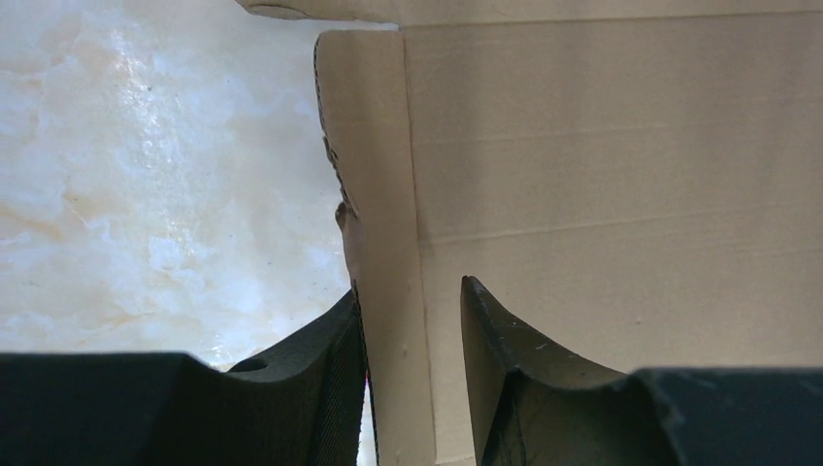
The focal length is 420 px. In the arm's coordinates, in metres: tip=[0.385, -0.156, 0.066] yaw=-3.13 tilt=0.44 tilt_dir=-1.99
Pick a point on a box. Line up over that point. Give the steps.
Box: pixel (576, 140)
Spot straight below the gripper: (405, 251)
Offset right in the image ≈ 0.073 m
Offset up in the image ≈ 0.041 m
Image right, in the arm's axes = (cos(yaw), sin(yaw)) = (cos(-3.13), sin(-3.13)) = (-1.000, -0.012)
Image up, in the arm's axes = (-sin(yaw), cos(yaw)) = (0.012, -1.000)
Move = offset right × image right + offset up × image up = 0.073 × (-1.000, -0.012) + 0.041 × (0.012, -1.000) = (-0.073, -0.042) m
Target = tip + move = (0.385, -0.156) + (-0.073, -0.042) = (0.312, -0.198) m
Length of the move = √((-0.073)² + (-0.042)²) = 0.084 m
Lined up to begin with (within 0.02 m)? 0.084 ≥ 0.02, so no
